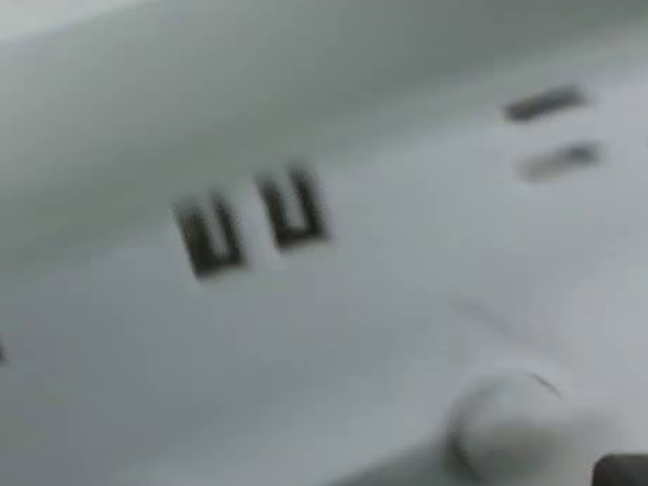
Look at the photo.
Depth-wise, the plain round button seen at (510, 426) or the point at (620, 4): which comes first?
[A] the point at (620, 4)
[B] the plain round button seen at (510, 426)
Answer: [A] the point at (620, 4)
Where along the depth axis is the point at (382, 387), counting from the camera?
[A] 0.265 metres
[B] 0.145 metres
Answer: [B] 0.145 metres
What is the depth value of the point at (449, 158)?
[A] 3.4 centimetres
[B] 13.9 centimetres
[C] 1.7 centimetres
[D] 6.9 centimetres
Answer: [B] 13.9 centimetres
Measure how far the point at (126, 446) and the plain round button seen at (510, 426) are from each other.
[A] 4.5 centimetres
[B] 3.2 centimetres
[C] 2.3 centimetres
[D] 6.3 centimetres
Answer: [A] 4.5 centimetres
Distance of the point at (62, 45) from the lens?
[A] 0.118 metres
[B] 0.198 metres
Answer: [A] 0.118 metres
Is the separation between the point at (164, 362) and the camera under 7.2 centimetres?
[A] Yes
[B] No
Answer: [B] No
